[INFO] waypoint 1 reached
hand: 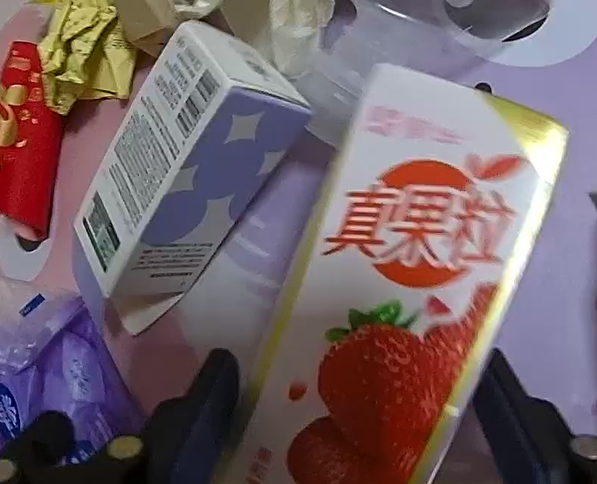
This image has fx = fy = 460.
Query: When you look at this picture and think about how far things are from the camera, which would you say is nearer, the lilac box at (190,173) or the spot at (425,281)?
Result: the spot at (425,281)
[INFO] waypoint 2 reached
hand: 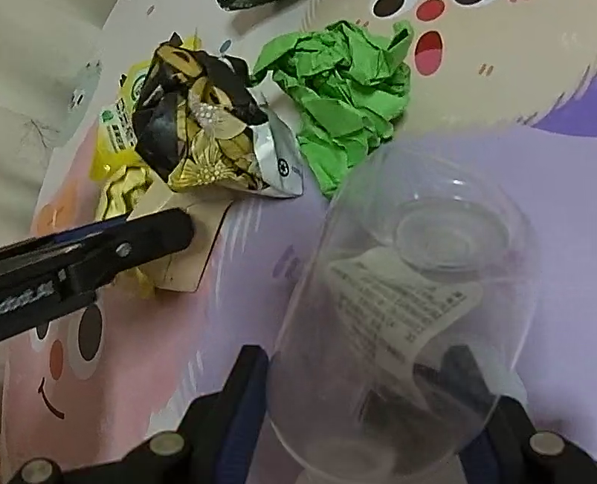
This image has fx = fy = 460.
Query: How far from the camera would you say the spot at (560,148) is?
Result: 13.7 cm
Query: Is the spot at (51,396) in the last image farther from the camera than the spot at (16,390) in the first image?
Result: yes
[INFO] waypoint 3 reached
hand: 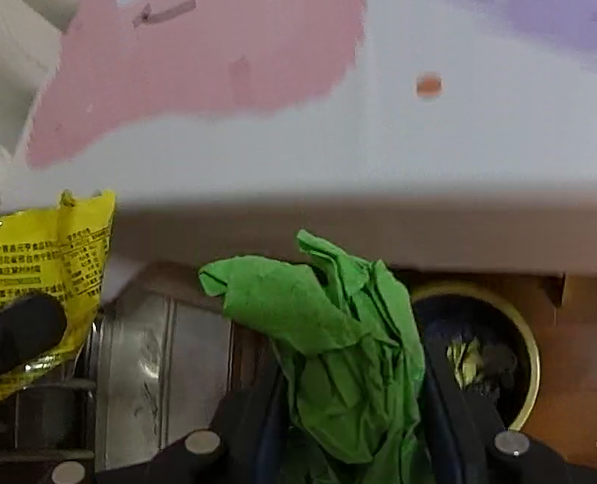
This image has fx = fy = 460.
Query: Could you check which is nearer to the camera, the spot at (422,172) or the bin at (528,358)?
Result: the spot at (422,172)
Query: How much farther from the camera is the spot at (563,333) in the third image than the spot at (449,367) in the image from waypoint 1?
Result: 58.9 cm
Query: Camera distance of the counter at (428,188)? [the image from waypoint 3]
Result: 18.5 cm
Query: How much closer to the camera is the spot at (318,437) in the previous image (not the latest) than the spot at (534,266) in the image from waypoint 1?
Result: 2.4 cm
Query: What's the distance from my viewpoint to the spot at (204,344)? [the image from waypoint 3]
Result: 78.9 cm
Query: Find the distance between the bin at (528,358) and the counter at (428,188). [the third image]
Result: 42.2 cm
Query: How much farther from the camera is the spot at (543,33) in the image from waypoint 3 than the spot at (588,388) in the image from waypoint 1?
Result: 7.0 cm
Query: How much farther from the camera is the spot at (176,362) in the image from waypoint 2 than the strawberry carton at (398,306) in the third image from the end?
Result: 13.5 cm
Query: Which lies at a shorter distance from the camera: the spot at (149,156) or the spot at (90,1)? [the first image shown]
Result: the spot at (149,156)
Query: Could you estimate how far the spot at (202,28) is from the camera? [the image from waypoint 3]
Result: 28.5 cm
